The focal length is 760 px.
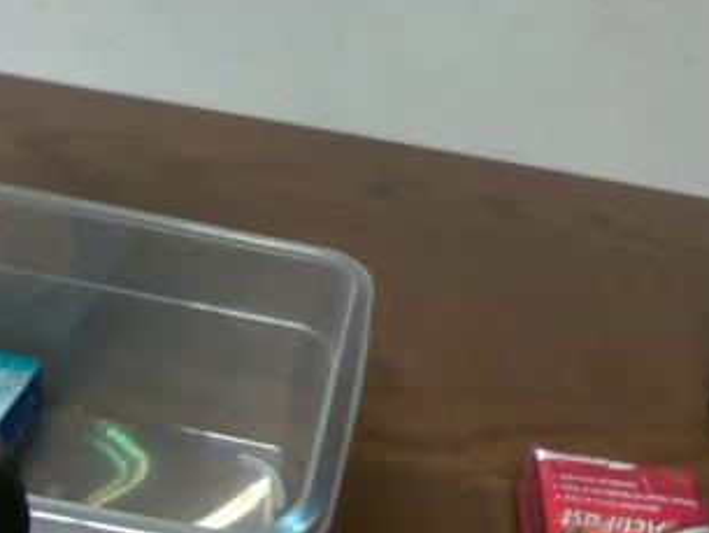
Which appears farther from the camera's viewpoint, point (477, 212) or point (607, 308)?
point (477, 212)

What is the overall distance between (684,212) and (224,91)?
1.236 ft

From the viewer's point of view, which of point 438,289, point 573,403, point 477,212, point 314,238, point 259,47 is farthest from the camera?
point 259,47

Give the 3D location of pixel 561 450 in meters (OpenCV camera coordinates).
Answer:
(0.096, 0.085, 0.346)

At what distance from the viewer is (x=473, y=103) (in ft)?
1.926

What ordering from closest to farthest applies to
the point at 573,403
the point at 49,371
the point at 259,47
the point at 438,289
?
1. the point at 49,371
2. the point at 573,403
3. the point at 438,289
4. the point at 259,47

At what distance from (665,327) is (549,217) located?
0.128 metres

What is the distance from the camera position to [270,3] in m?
0.559

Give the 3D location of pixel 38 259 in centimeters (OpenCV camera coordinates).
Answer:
(-11.8, -0.3, 29.0)

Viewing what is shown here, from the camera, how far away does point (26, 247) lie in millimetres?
288

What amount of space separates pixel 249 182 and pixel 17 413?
0.258 m

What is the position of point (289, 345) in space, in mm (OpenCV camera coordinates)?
(-24, 30, 292)

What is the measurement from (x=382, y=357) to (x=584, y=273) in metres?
0.170

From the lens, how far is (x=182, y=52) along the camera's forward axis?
0.585 meters

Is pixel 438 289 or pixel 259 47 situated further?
pixel 259 47

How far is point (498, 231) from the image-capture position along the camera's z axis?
0.512 meters

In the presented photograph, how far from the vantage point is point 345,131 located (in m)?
0.608

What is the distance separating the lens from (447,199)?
54.1 cm

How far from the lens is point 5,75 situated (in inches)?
23.74

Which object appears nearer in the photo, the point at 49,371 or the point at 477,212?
the point at 49,371

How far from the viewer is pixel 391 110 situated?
59.5cm

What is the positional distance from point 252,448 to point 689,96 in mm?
444

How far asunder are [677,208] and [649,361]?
0.729 feet
